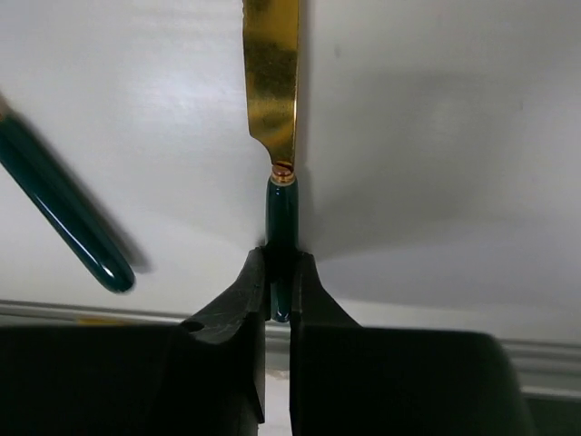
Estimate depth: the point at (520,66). In this image, the depth of the point at (520,66) is roughly 9.4 cm.
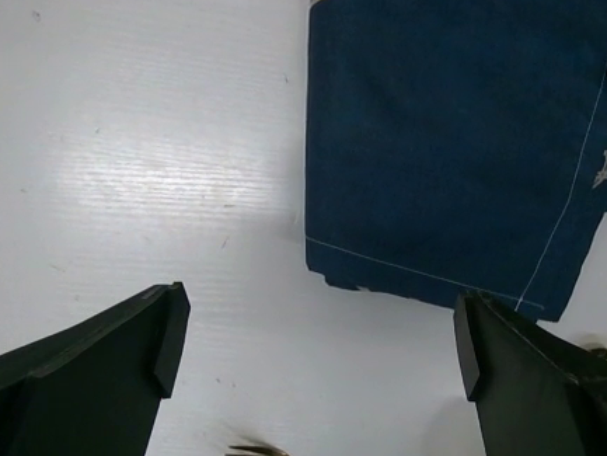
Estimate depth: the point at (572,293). In this image, the depth of the point at (572,293) is roughly 39.6 cm.
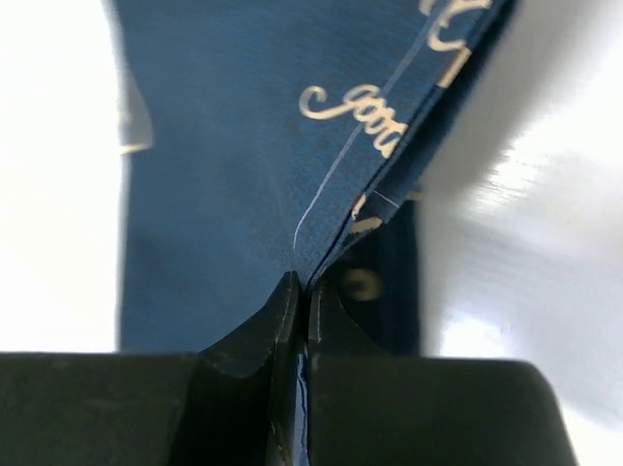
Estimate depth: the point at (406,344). In this image, the depth of the point at (406,344) is roughly 19.8 cm.
